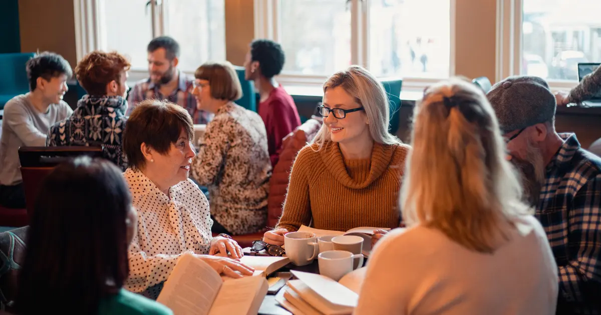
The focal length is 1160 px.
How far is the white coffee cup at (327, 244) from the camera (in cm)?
269.2
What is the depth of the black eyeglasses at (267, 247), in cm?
282.0
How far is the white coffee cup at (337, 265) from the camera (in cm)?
257.2
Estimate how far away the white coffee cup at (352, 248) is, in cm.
265.1
